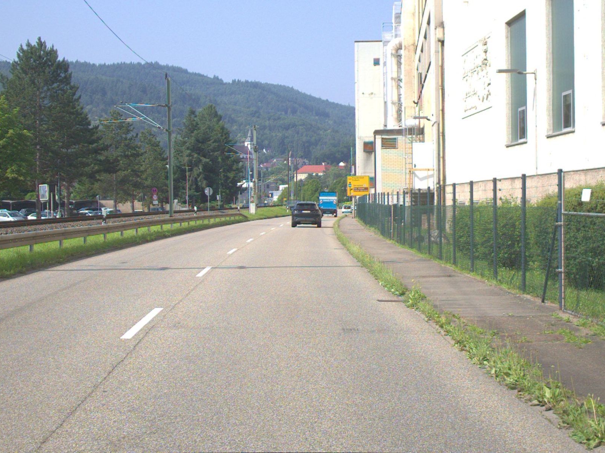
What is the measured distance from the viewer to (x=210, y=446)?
27.2ft

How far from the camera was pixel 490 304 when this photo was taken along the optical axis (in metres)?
18.3

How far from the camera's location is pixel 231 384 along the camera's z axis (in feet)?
36.2

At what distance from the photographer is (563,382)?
9.76 meters

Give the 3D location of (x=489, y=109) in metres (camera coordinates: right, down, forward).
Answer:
(6.71, -4.19, 46.65)

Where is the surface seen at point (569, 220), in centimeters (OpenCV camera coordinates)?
(349, -8, 1700)

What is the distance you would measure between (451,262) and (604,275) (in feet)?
33.2

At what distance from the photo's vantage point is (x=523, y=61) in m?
41.9

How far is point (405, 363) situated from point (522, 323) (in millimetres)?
3288

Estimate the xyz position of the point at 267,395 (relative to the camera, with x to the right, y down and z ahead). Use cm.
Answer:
(-28, 135, 1044)

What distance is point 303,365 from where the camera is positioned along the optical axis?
12337mm

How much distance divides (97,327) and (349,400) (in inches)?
240

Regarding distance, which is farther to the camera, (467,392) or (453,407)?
(467,392)

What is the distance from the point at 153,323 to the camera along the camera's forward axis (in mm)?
16234

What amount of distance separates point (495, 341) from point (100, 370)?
4.11 m

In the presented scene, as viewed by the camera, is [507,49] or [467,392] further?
[507,49]

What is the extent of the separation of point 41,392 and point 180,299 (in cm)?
943

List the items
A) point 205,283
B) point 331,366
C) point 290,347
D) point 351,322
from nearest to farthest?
point 331,366, point 290,347, point 351,322, point 205,283

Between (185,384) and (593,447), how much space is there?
13.0 ft

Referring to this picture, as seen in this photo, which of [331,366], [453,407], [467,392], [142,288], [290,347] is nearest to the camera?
[453,407]

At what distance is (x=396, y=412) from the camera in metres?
9.71

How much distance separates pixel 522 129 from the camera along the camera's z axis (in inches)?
1650

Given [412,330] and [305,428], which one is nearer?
[305,428]
